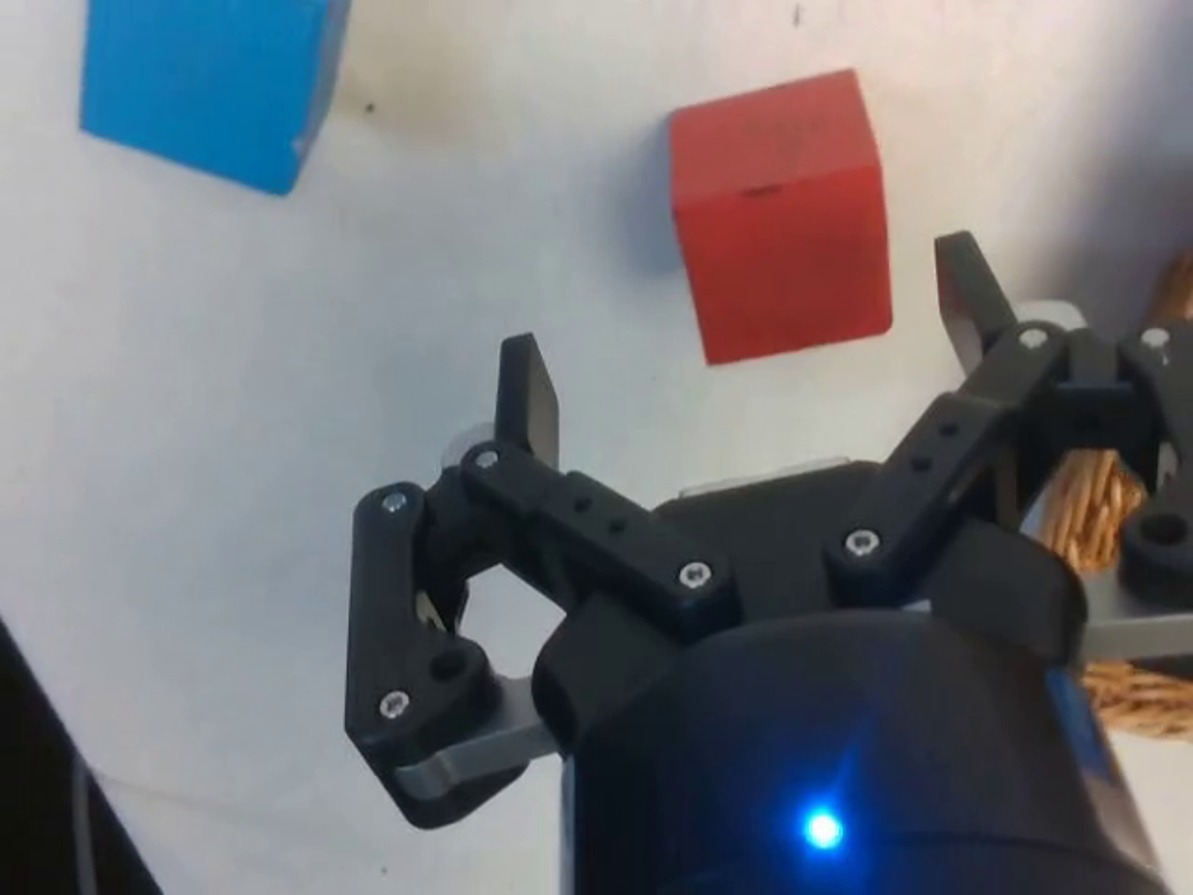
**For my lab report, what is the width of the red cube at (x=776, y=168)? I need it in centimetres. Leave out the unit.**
4.8

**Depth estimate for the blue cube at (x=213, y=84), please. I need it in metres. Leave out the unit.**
0.250

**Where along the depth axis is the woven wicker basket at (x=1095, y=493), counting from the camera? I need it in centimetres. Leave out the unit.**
30.8

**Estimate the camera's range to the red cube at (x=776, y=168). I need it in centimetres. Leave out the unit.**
26.8

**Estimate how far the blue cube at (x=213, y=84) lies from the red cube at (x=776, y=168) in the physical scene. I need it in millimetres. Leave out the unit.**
128

